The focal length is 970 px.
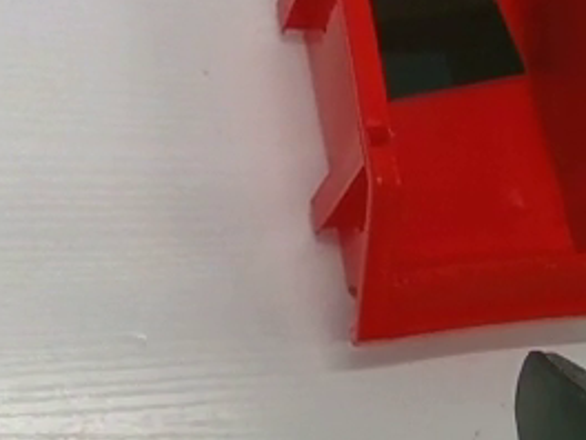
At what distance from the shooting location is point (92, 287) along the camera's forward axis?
1.151 ft

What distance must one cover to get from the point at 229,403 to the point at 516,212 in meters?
0.146

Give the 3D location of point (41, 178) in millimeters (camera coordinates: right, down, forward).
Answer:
(-95, -15, 361)

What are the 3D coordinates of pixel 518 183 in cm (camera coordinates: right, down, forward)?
(9.4, -1.5, 40.8)

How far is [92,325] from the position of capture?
1.135ft

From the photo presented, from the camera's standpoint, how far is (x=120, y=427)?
1.100ft

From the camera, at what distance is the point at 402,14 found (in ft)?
1.388

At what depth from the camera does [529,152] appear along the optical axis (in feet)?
1.361

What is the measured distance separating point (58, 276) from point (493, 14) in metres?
0.224

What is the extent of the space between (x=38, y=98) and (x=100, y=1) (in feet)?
0.170

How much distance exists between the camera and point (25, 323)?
1.118ft

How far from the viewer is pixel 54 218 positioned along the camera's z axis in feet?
1.171

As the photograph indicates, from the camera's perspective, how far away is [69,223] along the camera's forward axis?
1.174 feet

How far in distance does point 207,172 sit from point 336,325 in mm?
78

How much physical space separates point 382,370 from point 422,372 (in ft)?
0.052

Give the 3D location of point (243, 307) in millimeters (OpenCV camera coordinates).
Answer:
(-19, 33, 361)

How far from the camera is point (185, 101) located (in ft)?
1.271
